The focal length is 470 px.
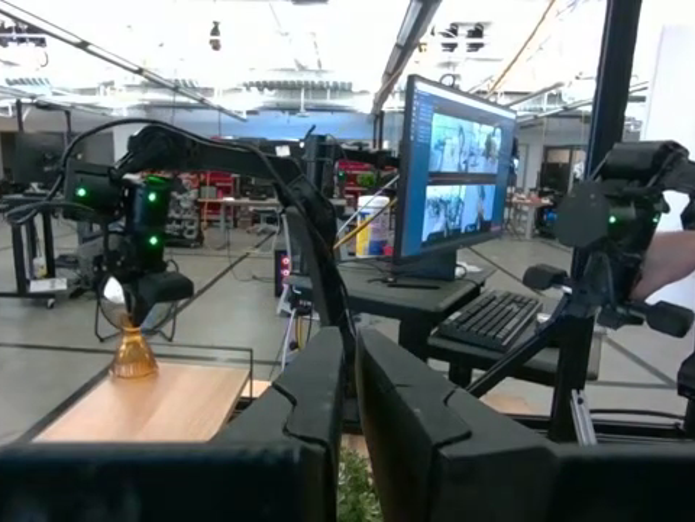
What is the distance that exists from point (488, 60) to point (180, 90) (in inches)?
107.26

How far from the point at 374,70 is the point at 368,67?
0.061 meters

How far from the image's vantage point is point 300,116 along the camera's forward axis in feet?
14.443

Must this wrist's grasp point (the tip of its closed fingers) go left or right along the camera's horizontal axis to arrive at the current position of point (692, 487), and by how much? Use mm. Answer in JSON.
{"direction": "right", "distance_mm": 26}

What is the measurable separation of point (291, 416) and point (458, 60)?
444.7 centimetres

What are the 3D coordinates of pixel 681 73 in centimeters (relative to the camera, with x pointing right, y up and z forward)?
(188.8, 106.6, 282.3)

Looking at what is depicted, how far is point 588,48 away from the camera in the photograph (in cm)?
382.8

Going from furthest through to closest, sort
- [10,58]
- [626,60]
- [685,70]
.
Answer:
1. [10,58]
2. [685,70]
3. [626,60]

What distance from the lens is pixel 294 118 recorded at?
441.3 cm

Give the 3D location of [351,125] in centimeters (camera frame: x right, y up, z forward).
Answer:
(2.3, 125.9, 439.7)

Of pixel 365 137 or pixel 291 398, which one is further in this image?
pixel 365 137

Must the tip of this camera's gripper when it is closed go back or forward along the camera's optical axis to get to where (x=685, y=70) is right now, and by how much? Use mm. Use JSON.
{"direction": "forward", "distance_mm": 2702}

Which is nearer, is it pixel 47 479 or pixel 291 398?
pixel 47 479

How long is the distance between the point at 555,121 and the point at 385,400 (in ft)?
15.211

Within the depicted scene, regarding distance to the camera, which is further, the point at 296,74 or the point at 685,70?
the point at 296,74

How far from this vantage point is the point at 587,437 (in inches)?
22.38

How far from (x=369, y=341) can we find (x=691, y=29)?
11.624ft

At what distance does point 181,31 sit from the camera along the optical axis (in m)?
3.772

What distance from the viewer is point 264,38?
3888 mm

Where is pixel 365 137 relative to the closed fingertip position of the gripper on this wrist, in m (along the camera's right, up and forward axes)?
(0.156, 1.173, 4.304)

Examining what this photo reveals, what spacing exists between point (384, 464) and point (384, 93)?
170.19 inches

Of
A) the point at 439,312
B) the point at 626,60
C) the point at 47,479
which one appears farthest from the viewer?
the point at 439,312

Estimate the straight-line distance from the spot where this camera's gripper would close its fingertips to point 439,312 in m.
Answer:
0.702

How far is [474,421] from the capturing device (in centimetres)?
6.6

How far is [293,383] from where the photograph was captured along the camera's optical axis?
0.076 metres

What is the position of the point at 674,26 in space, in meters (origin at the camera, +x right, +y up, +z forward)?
(1.854, 1.335, 2.835)

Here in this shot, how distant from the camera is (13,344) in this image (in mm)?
2414
